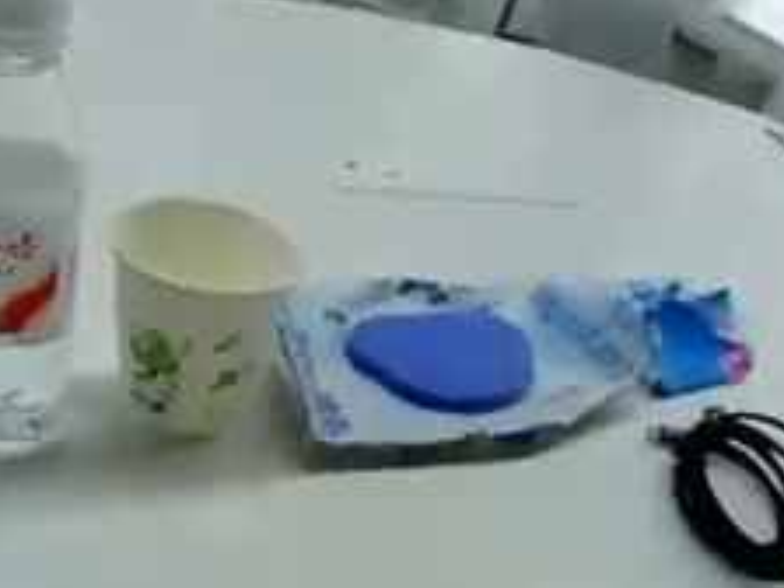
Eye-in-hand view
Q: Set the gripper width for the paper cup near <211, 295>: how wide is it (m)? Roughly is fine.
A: 0.06 m
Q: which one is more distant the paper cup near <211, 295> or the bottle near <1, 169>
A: The paper cup
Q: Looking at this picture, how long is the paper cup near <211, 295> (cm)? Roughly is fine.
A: 10 cm
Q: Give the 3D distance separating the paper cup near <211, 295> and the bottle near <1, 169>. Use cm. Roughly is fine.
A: 9 cm
